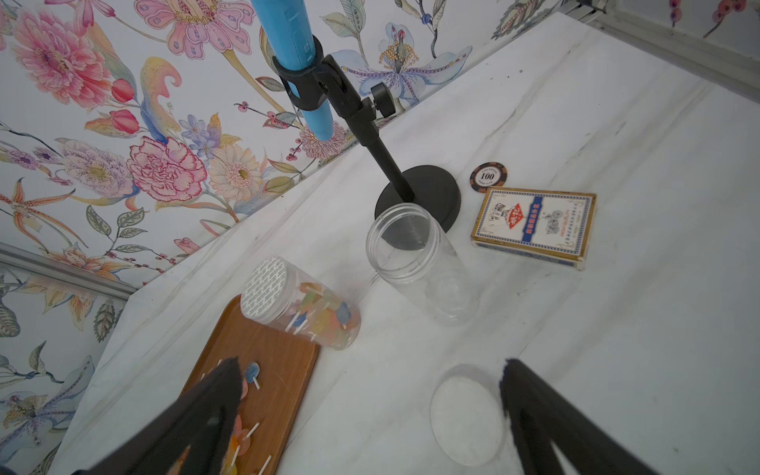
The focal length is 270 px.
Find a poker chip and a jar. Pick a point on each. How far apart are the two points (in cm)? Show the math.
Poker chip: at (489, 175), depth ≈ 30.4 cm
Jar: at (286, 301), depth ≈ 22.0 cm
Gap across the image ≈ 23.4 cm
Depth gap = 30.4 - 22.0 = 8.4 cm
Straight-line distance = sqrt(gap across the image^2 + depth gap^2) = sqrt(23.4^2 + 8.4^2) = 24.9 cm
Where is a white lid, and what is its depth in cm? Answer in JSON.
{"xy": [267, 279], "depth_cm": 23.1}
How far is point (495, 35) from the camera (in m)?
0.422
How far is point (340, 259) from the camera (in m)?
0.368
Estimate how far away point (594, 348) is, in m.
0.188
